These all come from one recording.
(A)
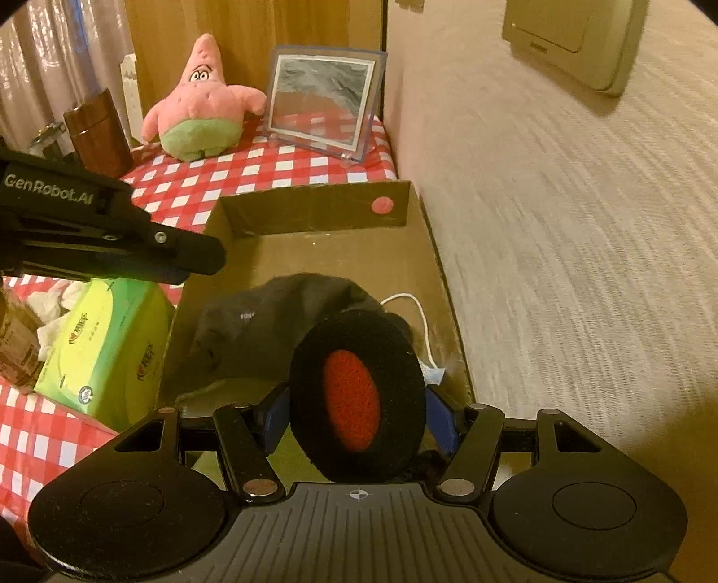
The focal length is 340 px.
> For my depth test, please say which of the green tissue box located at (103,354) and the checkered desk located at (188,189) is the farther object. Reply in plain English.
The farther one is the checkered desk.
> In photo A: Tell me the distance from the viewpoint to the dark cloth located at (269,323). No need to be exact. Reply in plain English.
240 millimeters or so.
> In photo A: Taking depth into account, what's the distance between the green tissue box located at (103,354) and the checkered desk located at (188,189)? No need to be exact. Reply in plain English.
That's roughly 359 millimeters.
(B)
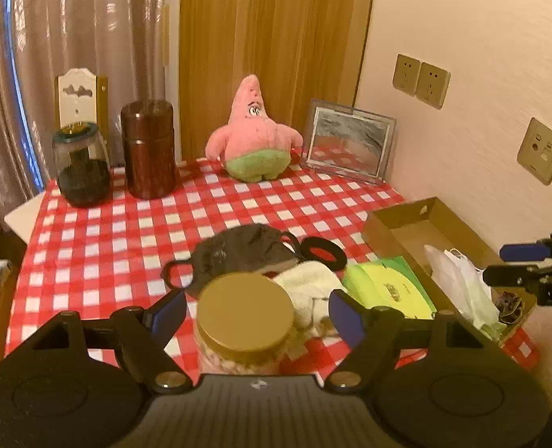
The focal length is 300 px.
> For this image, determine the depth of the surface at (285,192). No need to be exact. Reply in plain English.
Roughly 671 millimeters.
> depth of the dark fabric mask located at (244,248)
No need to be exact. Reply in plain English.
Around 473 millimeters.
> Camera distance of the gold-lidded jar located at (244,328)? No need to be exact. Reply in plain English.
Roughly 256 millimeters.
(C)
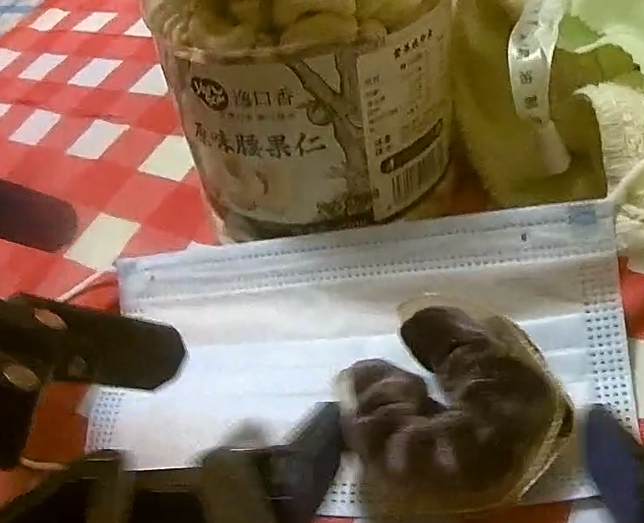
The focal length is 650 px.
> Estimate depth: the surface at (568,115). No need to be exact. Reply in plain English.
Depth: 175 millimeters.
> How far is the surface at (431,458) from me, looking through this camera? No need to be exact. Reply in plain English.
Somewhere near 137 millimeters.
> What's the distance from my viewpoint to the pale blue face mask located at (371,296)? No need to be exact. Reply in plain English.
The camera is 200 millimeters from the pale blue face mask located at (371,296).
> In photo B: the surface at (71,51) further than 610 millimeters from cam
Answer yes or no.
Yes
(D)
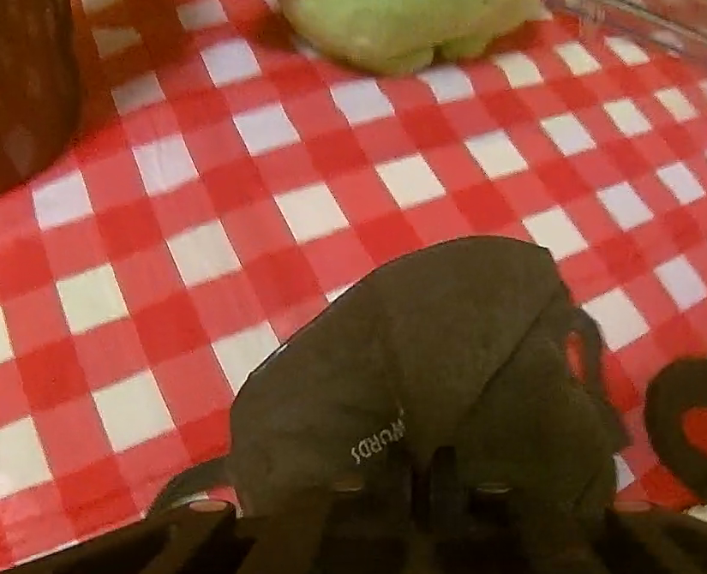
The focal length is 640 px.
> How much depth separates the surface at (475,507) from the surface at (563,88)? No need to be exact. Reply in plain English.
Looks like 279 millimeters.
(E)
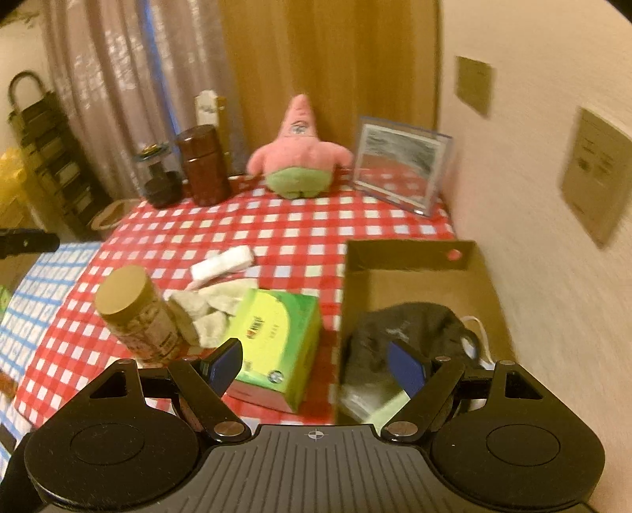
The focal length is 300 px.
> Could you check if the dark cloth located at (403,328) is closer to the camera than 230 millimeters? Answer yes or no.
No
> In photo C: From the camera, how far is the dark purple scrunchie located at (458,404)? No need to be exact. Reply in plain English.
I'd say 145 millimeters.
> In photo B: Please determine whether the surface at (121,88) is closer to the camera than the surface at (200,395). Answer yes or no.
No
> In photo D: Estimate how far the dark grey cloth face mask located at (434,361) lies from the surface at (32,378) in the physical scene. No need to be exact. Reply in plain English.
That's roughly 186 millimeters.
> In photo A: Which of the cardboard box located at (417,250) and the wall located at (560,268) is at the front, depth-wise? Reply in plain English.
The wall is closer.
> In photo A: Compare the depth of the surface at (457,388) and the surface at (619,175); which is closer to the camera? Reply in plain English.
The surface at (619,175) is closer.
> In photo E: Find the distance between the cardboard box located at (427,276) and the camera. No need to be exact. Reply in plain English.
The cardboard box located at (427,276) sits about 465 millimeters away.
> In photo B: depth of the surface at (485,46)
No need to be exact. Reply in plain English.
It's about 396 millimeters away.
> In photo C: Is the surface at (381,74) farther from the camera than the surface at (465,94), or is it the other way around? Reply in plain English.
The surface at (465,94).
